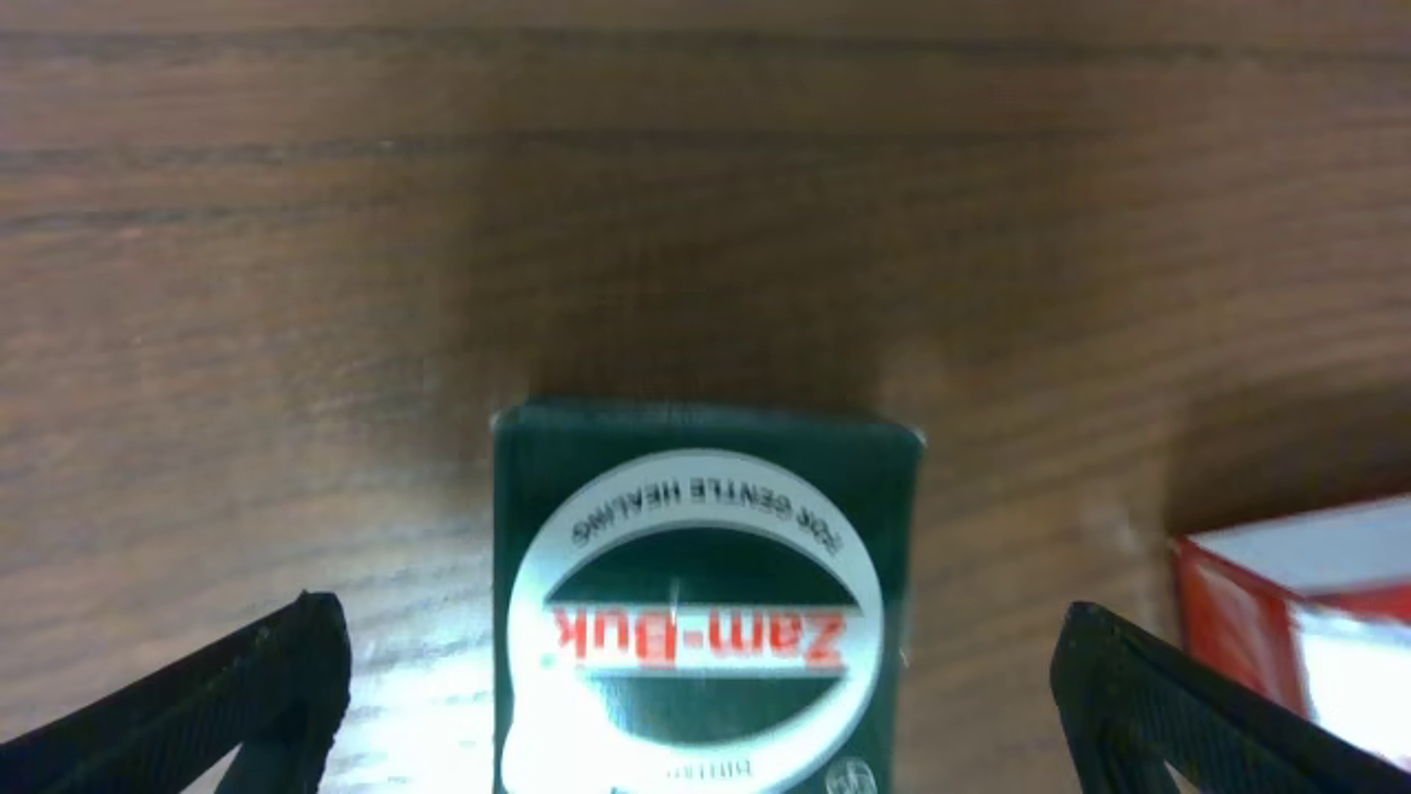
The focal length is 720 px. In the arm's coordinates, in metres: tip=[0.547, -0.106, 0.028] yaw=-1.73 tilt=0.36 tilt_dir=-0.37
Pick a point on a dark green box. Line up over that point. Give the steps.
Dark green box: pixel (702, 521)
Going straight down, the gripper lands at: (693, 630)
Error right in the picture ≈ 0.001 m
Error up in the picture ≈ 0.016 m
Picture right, in the arm's axes = (cos(yaw), sin(yaw)) = (cos(-1.73), sin(-1.73)) = (-0.159, -0.987)
Picture up, in the arm's axes = (-sin(yaw), cos(yaw)) = (0.987, -0.159)
Move = error right × picture right + error up × picture up = 0.001 × (-0.159, -0.987) + 0.016 × (0.987, -0.159) = (0.016, -0.004) m
Target = tip + move = (0.547, -0.106) + (0.016, -0.004) = (0.563, -0.110) m
Length of the move = √(0.016² + (-0.004)²) = 0.016 m
Lined up before the move (within 0.02 m)? 0.016 < 0.02, so yes
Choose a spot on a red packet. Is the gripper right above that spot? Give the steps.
Red packet: pixel (1295, 583)
Going straight down, the gripper lands at: (693, 630)
Error right in the picture ≈ 0.096 m
Error up in the picture ≈ 0.004 m
Picture right, in the arm's axes = (cos(yaw), sin(yaw)) = (cos(-1.73), sin(-1.73)) = (-0.159, -0.987)
Picture up, in the arm's axes = (-sin(yaw), cos(yaw)) = (0.987, -0.159)
Move = error right × picture right + error up × picture up = 0.096 × (-0.159, -0.987) + 0.004 × (0.987, -0.159) = (-0.011, -0.095) m
Target = tip + move = (0.547, -0.106) + (-0.011, -0.095) = (0.536, -0.201) m
Length of the move = √((-0.011)² + (-0.095)²) = 0.096 m
Lined up (within 0.02 m)? 0.096 ≥ 0.02, so no
